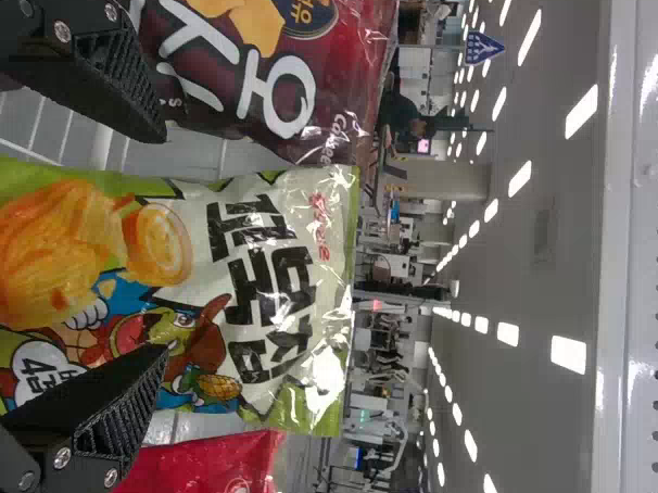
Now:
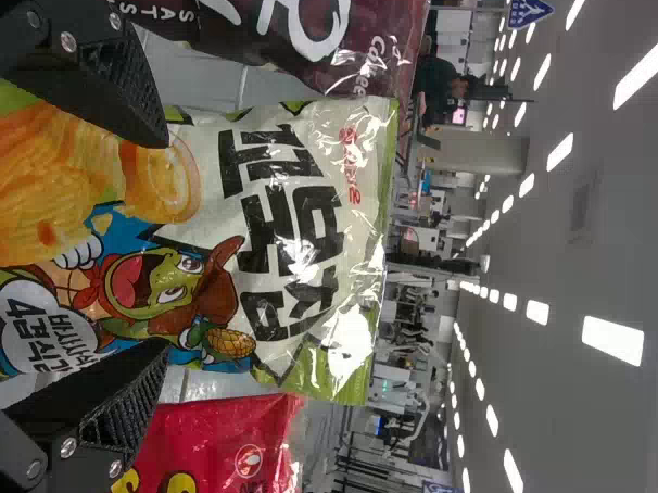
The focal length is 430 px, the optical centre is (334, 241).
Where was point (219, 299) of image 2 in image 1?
[209, 348]
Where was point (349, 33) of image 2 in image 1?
[315, 113]
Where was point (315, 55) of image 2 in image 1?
[287, 133]
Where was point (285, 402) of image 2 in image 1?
[268, 437]
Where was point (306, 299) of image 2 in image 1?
[285, 345]
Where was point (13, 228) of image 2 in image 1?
[28, 295]
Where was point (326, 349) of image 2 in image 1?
[303, 387]
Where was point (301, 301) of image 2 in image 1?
[280, 347]
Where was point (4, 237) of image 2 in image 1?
[21, 304]
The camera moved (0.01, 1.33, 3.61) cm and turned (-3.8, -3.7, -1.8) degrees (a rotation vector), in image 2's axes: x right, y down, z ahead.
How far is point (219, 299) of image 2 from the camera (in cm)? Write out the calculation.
Same point in image 1: (209, 348)
Lens distortion: small
Corrected for the turn = (209, 348) rotated by (3.8, 3.7, 1.8) degrees = (237, 313)
Parallax in x = 237 - 219 = 18 px
Pixels from centre = 237 - 334 = -97 px
Depth = (focal length × move right - pixels from centre × move ahead) / parallax = (430 × 0.01 - (-97) × 3.61) / 18 = (4.3 - (-350.17)) / 18 = 354.47 / 18 = 19.7 cm
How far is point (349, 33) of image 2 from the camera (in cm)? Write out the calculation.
Same point in image 1: (315, 113)
Lens distortion: small
Corrected for the turn = (315, 113) rotated by (3.8, 3.7, 1.8) degrees = (347, 81)
Parallax in y = 81 - 33 = 48 px
Pixels from centre = 81 - 241 = -160 px
Depth = (focal length × move down - pixels from centre × move ahead) / parallax = (430 × 1.33 - (-160) × 3.61) / 48 = (571.9 - (-577.6)) / 48 = 1149.5 / 48 = 23.9 cm
